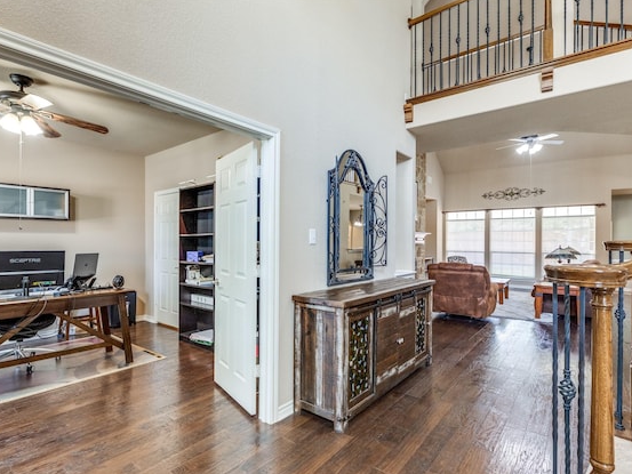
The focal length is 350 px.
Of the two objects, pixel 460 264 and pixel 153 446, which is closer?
pixel 153 446

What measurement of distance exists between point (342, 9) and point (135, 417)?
150 inches

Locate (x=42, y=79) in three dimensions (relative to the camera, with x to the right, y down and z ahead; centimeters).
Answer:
(-236, -136, 298)

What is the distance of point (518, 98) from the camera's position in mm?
3473

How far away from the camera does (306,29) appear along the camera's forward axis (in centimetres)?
279

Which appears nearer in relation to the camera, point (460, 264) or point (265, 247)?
point (265, 247)

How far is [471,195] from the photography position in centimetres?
983

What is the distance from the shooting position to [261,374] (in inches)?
97.5

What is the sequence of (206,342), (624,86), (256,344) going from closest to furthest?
(256,344) → (624,86) → (206,342)

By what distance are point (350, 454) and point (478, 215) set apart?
30.4ft

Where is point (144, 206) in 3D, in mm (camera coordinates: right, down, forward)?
(-2900, -522, 5829)

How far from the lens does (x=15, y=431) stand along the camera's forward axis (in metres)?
2.33

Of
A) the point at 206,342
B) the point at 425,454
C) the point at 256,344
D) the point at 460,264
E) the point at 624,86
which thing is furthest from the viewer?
the point at 460,264

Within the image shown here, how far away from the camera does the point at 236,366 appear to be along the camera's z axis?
274cm

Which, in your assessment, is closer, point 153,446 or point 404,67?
point 153,446

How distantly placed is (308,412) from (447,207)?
349 inches

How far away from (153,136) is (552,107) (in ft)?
15.5

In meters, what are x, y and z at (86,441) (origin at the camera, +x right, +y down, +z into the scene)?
(-1.48, 1.32, 2.22)

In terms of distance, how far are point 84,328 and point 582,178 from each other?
10.2m

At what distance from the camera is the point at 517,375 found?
3.33 m

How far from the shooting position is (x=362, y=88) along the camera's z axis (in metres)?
3.45

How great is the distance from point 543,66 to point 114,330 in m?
6.17

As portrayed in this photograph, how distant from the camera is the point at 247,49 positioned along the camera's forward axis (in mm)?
2317
